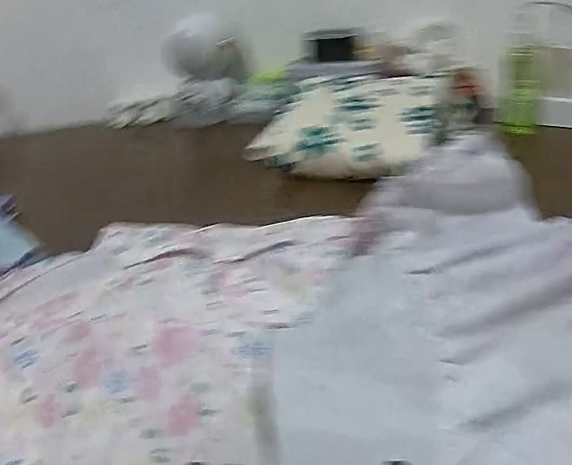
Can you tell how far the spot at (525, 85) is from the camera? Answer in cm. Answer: 54.9 cm.
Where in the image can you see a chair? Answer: This image doesn't seem to have a chair in it.
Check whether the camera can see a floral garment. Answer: Yes.
